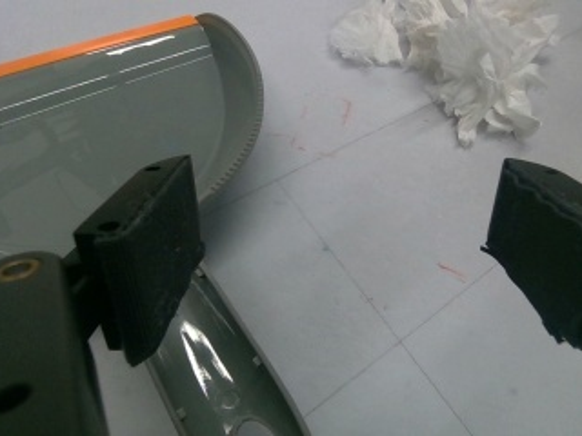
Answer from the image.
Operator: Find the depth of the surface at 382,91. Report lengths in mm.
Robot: 227 millimeters.
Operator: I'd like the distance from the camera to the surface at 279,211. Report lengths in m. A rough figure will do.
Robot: 0.18 meters.
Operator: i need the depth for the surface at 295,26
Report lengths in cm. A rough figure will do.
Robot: 25 centimeters.
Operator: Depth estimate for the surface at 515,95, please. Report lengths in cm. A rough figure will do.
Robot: 21 centimeters.
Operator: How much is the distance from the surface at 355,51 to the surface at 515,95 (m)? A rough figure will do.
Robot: 0.10 meters.
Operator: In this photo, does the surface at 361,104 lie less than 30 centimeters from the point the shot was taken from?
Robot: Yep.
